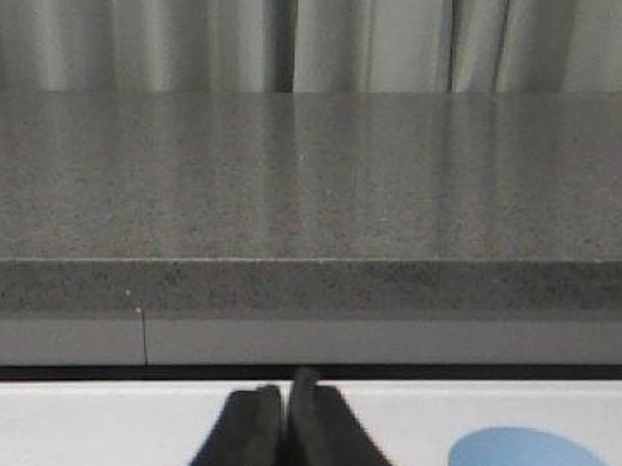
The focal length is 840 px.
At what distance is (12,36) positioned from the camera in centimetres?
116.2

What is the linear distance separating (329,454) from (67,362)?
0.554 m

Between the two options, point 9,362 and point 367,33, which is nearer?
point 9,362

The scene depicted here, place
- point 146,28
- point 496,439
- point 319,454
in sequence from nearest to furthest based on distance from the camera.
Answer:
point 319,454
point 496,439
point 146,28

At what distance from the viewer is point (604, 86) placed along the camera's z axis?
123.3cm

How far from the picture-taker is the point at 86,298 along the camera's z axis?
585mm

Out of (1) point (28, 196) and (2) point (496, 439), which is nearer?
(2) point (496, 439)

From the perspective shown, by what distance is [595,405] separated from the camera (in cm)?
59.1

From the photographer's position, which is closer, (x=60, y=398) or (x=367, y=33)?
(x=60, y=398)

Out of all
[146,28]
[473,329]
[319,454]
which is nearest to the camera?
[319,454]

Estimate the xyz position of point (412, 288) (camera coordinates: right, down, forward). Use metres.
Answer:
(0.071, 0.039, 0.590)

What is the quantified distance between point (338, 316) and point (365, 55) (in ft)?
2.173

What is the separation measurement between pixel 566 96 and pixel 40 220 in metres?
0.772

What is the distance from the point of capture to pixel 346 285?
58.8 centimetres

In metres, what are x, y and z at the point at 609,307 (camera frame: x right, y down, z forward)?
(0.208, 0.052, 0.597)

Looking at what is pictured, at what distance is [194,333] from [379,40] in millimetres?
676

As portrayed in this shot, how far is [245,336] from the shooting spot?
2.018 ft

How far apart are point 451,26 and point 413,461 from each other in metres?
0.774

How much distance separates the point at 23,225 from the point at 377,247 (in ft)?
0.895

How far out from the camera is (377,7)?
1157 mm

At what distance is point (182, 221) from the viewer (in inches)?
25.76

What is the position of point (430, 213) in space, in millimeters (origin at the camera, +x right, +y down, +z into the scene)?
(96, -16, 677)

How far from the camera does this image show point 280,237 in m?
0.624
